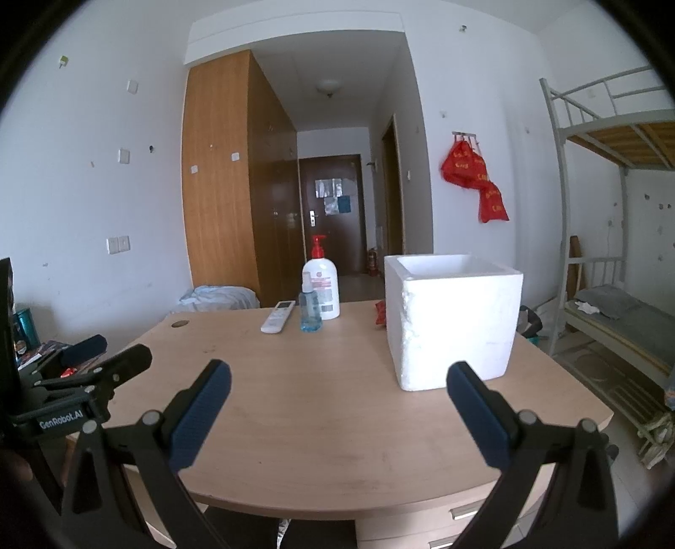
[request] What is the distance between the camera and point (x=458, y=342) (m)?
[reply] Looks like 0.30 meters.
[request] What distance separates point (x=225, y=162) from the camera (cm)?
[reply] Maybe 160 centimeters.
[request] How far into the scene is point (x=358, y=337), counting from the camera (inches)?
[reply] It's roughly 20 inches from the lens.
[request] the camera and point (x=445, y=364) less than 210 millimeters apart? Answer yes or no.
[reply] No.
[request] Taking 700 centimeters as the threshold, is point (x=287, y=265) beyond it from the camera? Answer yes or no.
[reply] No.
